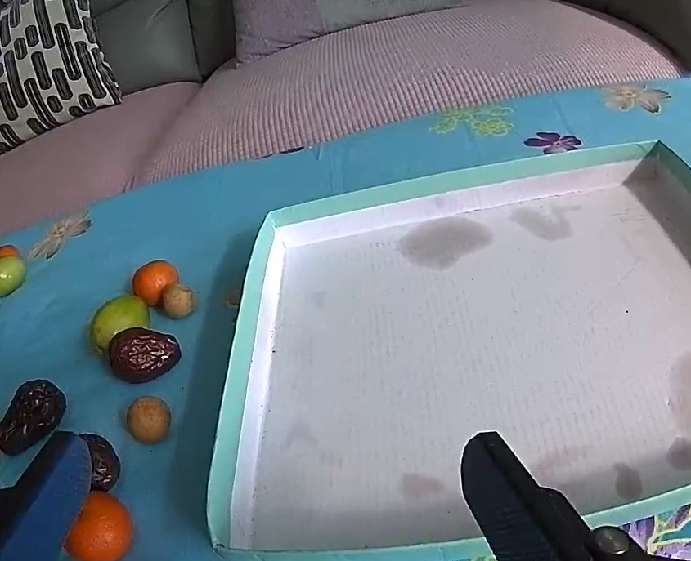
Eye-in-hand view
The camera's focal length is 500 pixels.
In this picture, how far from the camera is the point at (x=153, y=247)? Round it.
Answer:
It's about 41 cm away.
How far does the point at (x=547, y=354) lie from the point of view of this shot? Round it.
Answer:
Roughly 23 cm from the viewpoint.
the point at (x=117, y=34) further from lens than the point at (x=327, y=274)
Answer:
yes
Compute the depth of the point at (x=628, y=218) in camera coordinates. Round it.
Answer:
Its depth is about 29 cm.
